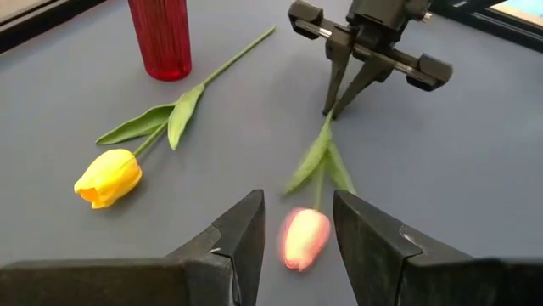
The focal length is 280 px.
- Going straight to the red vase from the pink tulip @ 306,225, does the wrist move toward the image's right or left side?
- Left
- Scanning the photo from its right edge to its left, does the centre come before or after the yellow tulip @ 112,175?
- Before
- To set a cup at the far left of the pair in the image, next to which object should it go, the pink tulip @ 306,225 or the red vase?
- The red vase
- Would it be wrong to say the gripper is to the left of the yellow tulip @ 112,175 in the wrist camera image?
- Yes
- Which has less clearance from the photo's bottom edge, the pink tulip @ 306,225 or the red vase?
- The pink tulip
